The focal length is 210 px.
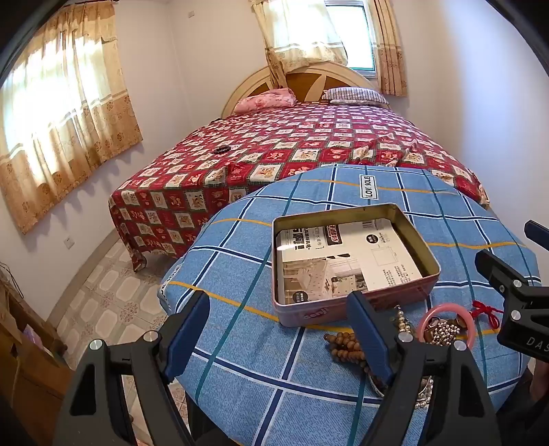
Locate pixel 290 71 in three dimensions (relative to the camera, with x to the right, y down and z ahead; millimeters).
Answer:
(138, -1728, 1711)

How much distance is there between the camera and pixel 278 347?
202 millimetres

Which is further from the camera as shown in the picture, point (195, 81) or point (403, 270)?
point (195, 81)

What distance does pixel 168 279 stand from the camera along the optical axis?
309 mm

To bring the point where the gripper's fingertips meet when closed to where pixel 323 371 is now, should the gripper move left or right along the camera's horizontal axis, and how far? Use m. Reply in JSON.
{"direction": "right", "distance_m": 0.046}

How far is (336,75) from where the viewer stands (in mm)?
1663

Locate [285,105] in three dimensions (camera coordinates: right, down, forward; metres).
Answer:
(0.084, -1.208, 1.689)

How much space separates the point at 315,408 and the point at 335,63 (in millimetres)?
2471

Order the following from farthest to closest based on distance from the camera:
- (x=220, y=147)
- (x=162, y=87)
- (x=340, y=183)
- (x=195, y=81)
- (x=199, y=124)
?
(x=199, y=124) > (x=195, y=81) > (x=162, y=87) > (x=220, y=147) > (x=340, y=183)

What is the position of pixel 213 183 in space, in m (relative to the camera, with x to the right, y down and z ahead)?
(-0.201, -0.166, 0.631)

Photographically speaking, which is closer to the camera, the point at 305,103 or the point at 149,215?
the point at 149,215

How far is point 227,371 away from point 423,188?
0.479 metres

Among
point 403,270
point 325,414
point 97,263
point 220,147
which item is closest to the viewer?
point 325,414

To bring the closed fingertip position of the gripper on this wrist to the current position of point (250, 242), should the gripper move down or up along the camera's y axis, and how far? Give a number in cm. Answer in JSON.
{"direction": "up", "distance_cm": 2.5}

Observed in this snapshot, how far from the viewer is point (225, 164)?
2.221ft

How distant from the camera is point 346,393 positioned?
150 millimetres

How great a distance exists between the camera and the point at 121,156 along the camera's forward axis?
4.905 ft

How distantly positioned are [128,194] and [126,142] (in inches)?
48.00

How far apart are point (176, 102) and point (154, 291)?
88.34 inches

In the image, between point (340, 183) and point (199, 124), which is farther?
point (199, 124)

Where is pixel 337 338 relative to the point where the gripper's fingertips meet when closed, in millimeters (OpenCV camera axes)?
(62, 69, 62)

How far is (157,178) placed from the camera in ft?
2.479

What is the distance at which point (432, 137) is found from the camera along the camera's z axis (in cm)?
172.6

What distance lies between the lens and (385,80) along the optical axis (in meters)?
1.494

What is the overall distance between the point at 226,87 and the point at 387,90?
1.802 m

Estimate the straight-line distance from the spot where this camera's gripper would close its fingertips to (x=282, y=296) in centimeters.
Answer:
13.0

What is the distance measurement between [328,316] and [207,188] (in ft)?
1.858
